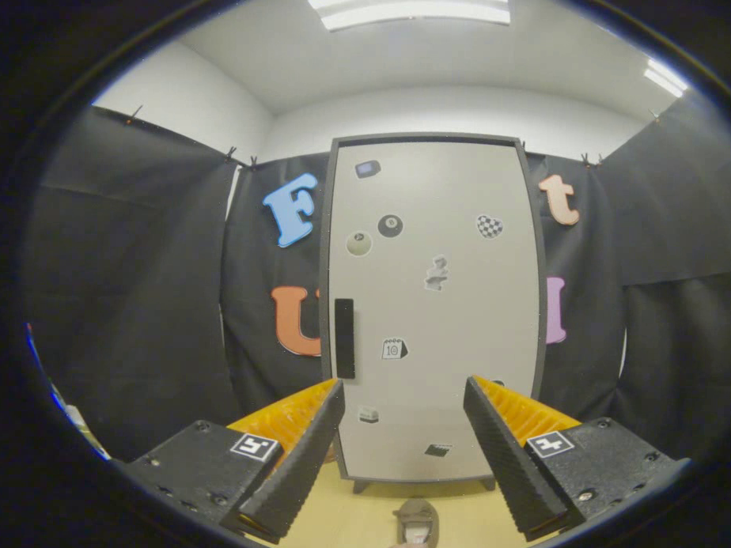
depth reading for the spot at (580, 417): 57cm
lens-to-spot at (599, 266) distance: 64cm
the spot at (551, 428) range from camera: 6cm
